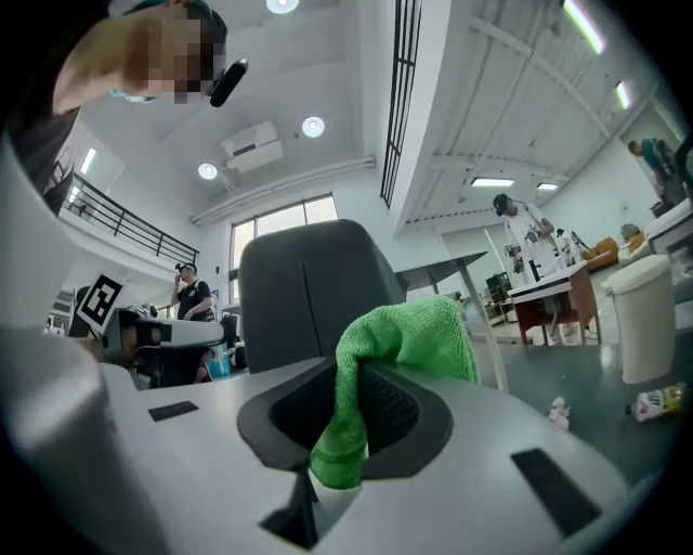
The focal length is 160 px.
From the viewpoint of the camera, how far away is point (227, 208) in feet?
13.88

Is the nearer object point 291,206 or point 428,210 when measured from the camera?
point 428,210

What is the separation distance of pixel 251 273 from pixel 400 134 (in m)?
3.30

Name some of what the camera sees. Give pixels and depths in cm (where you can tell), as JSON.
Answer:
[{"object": "chair", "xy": [308, 286], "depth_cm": 34.4}, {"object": "cloth", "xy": [401, 346]}]

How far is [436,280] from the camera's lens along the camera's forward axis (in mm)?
941

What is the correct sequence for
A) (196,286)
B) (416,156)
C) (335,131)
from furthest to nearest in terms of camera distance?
1. (335,131)
2. (416,156)
3. (196,286)

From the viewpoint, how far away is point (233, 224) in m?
4.74

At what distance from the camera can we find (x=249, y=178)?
424.6 cm

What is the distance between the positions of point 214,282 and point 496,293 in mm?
7145

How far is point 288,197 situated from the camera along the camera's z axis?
446.1 cm

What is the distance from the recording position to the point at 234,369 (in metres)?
3.13

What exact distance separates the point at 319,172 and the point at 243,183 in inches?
100.95

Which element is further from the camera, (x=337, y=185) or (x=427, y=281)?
(x=337, y=185)

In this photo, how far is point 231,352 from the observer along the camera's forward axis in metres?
3.21

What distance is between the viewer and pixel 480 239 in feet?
12.11

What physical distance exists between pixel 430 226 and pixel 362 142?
2.90 m

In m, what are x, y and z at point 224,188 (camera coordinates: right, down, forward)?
(-3.970, -2.871, 4.189)

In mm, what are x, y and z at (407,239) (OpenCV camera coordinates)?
(1465, -925, 3820)
